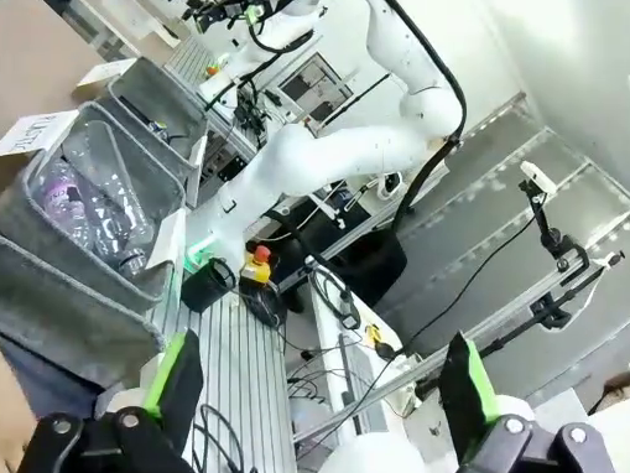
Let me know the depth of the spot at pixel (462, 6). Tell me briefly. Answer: 3.36 meters or so.
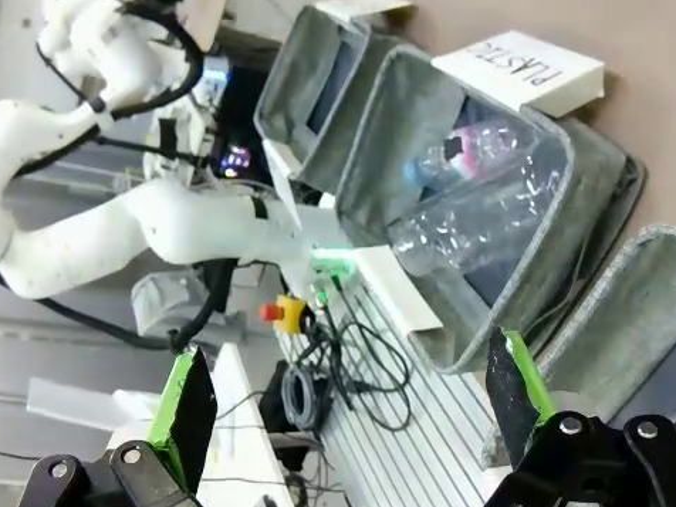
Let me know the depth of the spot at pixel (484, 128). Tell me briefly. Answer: 0.46 meters or so.
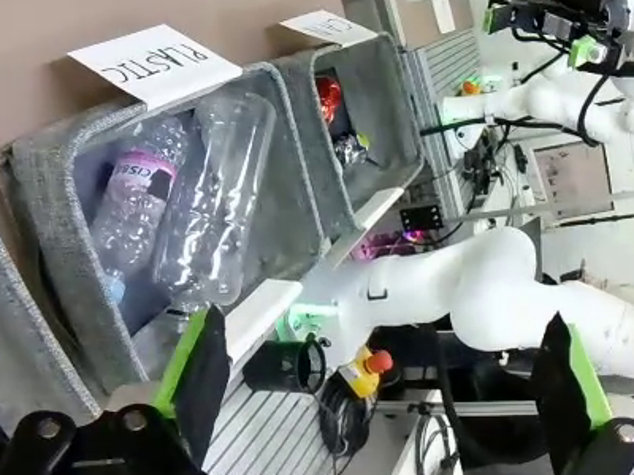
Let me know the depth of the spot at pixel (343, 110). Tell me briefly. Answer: 0.87 meters or so.
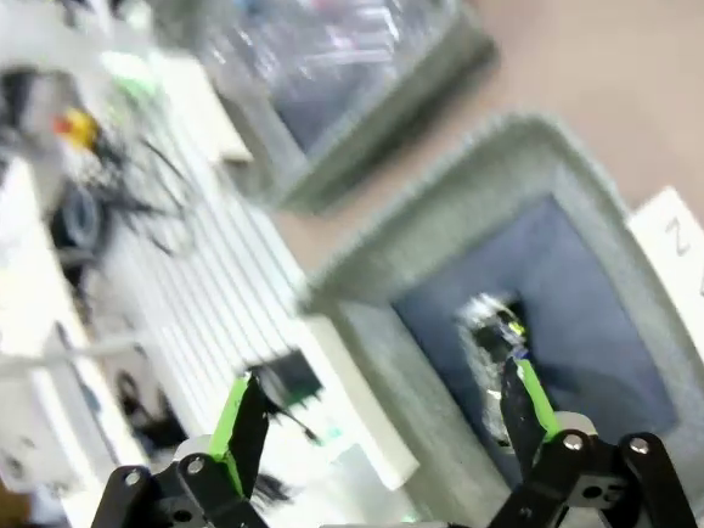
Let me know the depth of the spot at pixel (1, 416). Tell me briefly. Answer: 0.70 meters or so.
